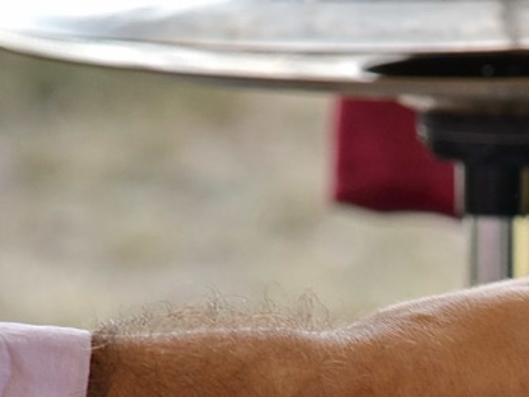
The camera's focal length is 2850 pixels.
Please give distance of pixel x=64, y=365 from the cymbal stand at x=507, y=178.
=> 38.2 centimetres.
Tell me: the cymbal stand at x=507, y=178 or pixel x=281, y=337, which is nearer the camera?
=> Pixel x=281, y=337.
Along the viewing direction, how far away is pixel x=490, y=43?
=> 103.6 centimetres.
